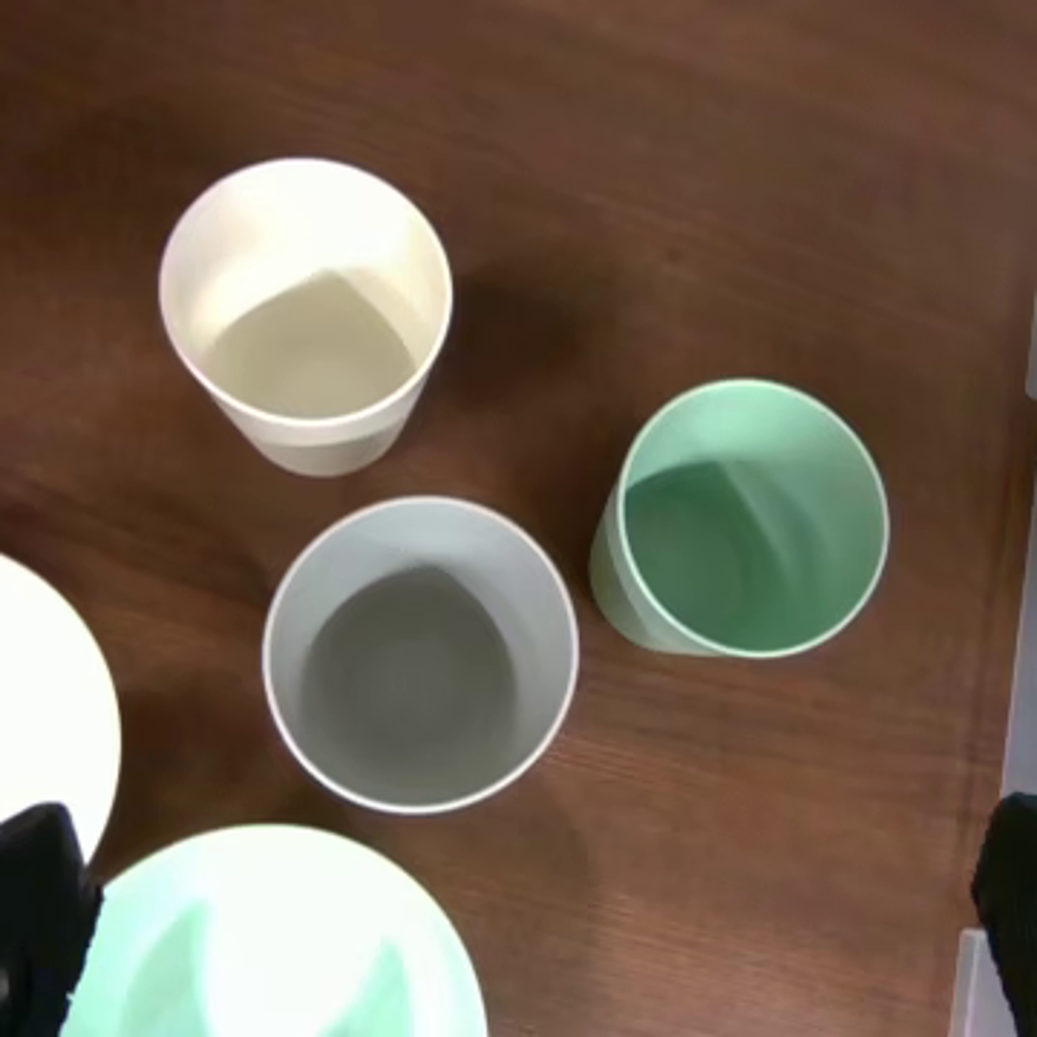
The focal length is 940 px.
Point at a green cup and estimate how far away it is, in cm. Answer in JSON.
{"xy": [744, 522], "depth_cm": 32.5}
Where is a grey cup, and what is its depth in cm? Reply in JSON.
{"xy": [422, 652], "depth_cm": 30.8}
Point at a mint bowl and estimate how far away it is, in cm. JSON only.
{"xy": [275, 937], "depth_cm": 28.0}
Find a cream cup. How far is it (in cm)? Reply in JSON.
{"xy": [306, 312], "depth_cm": 31.7}
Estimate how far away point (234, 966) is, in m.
0.28
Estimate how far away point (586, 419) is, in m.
0.34
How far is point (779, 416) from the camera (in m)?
0.27
